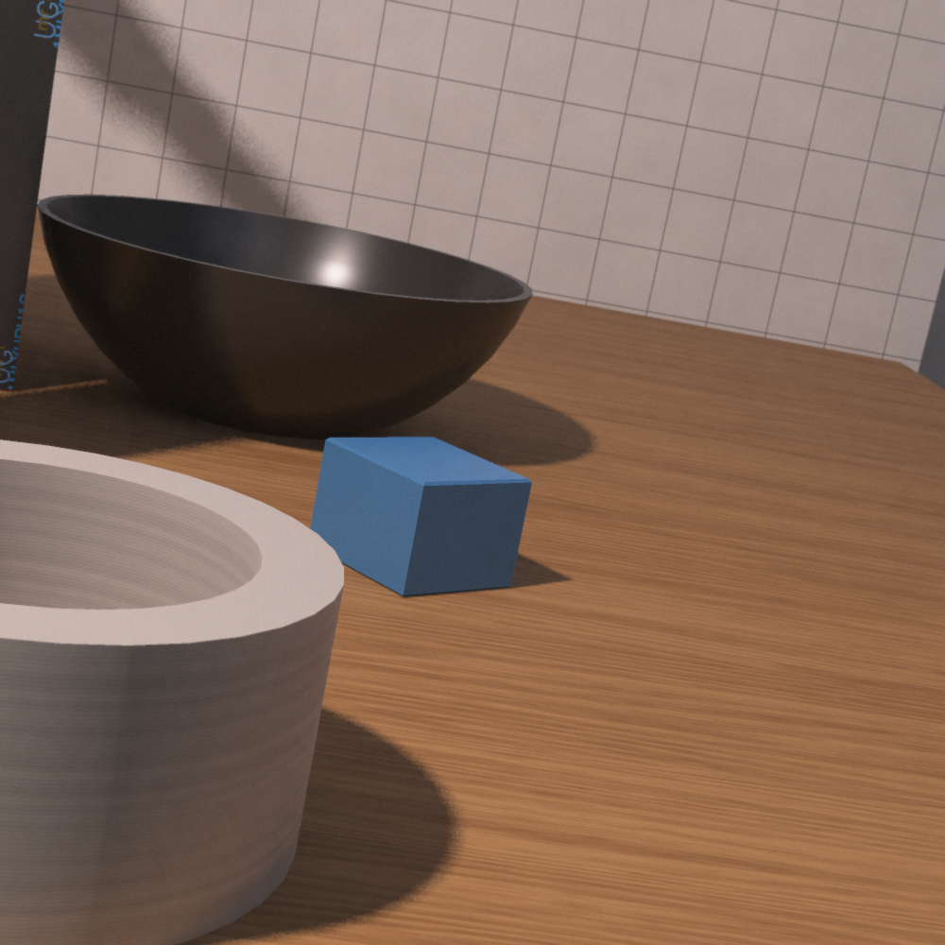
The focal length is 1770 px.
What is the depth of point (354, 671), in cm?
38.4
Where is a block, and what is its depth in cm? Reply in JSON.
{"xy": [420, 514], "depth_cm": 43.6}
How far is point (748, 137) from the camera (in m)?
1.044
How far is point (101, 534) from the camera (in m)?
0.321
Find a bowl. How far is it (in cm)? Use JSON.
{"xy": [271, 324], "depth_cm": 53.1}
